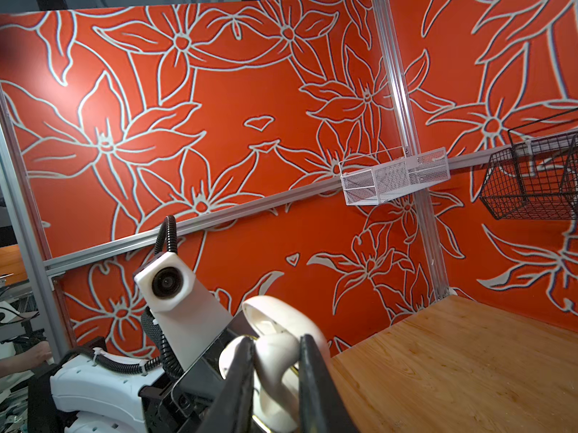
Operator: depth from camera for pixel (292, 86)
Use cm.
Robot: about 69.7 cm
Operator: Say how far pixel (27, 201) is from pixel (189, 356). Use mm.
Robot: about 568 mm
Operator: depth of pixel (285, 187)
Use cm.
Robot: about 69.0 cm
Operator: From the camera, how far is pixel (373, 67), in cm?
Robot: about 80.3 cm
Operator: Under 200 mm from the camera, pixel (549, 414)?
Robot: no
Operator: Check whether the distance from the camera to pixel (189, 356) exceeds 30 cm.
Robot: no
